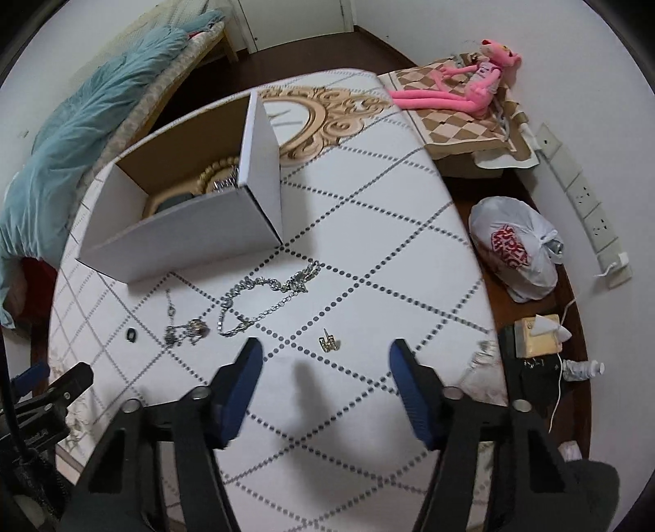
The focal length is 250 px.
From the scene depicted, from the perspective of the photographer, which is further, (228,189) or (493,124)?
(493,124)

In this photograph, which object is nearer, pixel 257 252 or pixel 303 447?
pixel 303 447

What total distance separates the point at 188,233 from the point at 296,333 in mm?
98

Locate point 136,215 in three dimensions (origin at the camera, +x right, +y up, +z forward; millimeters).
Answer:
(-213, 71, 220)

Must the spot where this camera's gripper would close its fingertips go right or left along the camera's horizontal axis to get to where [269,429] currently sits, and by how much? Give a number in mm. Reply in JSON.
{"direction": "left", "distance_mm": 38}

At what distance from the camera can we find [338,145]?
0.216 m

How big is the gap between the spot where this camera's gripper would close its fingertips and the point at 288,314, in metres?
0.047

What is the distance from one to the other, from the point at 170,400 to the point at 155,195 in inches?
8.84

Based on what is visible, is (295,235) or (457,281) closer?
(457,281)

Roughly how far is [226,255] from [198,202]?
6.7 cm

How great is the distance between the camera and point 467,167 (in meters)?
0.541

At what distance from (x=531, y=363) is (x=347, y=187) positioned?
0.624 metres

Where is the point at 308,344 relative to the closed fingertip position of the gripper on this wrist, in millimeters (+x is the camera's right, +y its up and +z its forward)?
(-12, -6, 28)

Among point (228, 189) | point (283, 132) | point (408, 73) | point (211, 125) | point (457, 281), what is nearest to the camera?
point (228, 189)

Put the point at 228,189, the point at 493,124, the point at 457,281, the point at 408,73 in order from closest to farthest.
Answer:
the point at 228,189, the point at 457,281, the point at 493,124, the point at 408,73

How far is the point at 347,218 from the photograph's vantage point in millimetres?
185

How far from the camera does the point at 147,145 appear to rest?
180 mm

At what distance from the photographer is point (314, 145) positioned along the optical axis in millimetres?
221

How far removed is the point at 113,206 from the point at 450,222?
314 mm

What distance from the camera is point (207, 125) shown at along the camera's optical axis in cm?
18.3

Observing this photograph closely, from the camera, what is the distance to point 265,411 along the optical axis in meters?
0.146

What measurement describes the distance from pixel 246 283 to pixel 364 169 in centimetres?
13.4

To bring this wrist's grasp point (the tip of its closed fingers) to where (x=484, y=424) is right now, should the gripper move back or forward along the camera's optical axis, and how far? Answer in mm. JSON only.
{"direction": "back", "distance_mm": 71}

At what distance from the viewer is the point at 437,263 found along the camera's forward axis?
6.38 inches

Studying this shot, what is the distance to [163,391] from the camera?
15.9 cm

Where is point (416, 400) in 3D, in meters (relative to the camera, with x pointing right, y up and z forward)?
(0.031, -0.042, 0.075)

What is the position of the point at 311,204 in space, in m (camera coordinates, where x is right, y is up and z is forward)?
(-0.011, 0.059, 0.195)
